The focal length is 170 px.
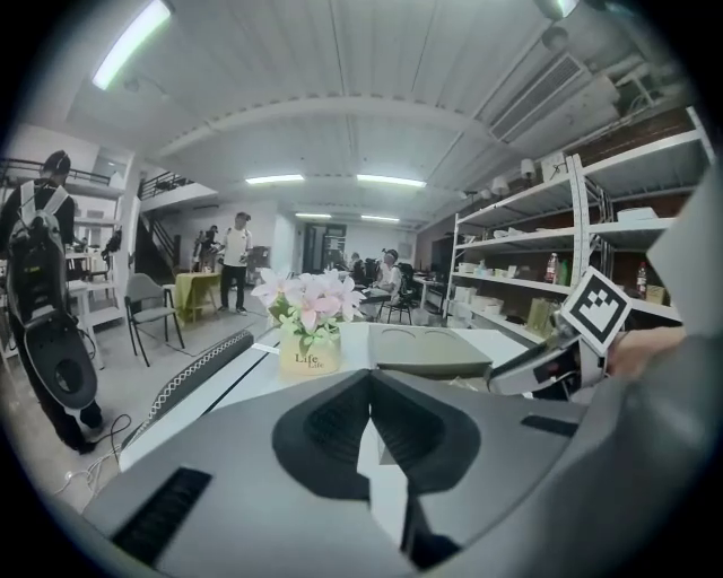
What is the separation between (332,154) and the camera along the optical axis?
2489mm

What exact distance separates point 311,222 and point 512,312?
199.96 inches

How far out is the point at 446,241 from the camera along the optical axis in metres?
3.203

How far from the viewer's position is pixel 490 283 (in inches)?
92.53

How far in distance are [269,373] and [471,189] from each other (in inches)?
167.60

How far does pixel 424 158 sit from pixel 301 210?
3.790 m

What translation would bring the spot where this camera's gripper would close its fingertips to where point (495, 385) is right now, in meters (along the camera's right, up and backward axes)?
(0.163, -0.074, -0.063)

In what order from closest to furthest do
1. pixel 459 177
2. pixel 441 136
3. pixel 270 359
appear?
pixel 270 359, pixel 441 136, pixel 459 177

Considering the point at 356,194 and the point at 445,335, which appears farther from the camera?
the point at 356,194

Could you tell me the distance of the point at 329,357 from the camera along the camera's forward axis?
0.289 meters

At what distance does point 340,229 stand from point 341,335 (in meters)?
4.818

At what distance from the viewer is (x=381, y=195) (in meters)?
4.113

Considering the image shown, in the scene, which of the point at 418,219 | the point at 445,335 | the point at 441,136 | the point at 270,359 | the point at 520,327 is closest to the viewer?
the point at 270,359

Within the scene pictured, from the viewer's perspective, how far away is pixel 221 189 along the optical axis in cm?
331.5

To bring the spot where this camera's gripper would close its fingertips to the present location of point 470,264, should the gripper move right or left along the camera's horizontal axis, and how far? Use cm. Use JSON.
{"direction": "right", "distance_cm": 148.8}

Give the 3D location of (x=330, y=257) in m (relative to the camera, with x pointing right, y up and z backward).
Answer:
(-0.987, 0.883, -4.911)

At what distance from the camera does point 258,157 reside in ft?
7.882

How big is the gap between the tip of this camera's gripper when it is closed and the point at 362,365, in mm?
254

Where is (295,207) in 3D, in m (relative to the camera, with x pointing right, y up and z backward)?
(-2.095, 2.474, -4.729)

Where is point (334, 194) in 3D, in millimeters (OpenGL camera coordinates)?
(-785, 2521, -4241)

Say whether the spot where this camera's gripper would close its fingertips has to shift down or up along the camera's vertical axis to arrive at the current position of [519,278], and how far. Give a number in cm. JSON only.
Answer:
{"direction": "up", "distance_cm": 14.8}

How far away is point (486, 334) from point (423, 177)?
3.557 m

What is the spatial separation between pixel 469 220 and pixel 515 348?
2.399 meters

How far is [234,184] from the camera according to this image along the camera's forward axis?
3.247 metres

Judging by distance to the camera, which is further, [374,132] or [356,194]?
[356,194]

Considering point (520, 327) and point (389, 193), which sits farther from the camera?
point (389, 193)

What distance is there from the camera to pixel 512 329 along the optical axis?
1.265 meters
